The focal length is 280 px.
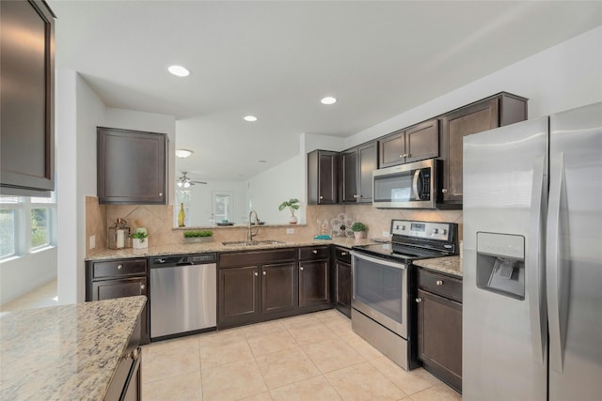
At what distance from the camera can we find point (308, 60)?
86.6 inches

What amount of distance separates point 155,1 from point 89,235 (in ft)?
7.07

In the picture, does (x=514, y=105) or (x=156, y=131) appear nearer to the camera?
(x=514, y=105)

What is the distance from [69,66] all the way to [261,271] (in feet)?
8.46

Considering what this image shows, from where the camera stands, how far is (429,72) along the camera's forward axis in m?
2.38

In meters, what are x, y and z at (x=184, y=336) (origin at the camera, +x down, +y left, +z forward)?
(1.42, 1.21, 2.89)

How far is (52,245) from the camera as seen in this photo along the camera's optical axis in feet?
17.9

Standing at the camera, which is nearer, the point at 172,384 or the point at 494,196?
the point at 494,196

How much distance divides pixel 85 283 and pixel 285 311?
204cm

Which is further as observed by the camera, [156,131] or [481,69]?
[156,131]

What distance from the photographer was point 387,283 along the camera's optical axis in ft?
8.19

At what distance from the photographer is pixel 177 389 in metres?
2.07

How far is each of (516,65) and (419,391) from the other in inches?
104

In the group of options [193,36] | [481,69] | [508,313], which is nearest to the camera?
[508,313]

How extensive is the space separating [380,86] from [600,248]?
6.68ft

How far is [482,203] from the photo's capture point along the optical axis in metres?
1.67

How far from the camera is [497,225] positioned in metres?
1.59

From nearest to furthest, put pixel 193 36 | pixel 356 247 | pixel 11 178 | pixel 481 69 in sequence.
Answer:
1. pixel 11 178
2. pixel 193 36
3. pixel 481 69
4. pixel 356 247

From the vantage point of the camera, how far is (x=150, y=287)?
8.97ft

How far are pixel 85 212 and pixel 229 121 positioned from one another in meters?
1.98

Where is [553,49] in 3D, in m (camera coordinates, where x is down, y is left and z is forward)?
(-1.10, -1.83, 2.01)

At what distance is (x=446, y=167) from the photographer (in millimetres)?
2420

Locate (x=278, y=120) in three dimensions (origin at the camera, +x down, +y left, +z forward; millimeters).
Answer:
(-1070, 296, 3699)
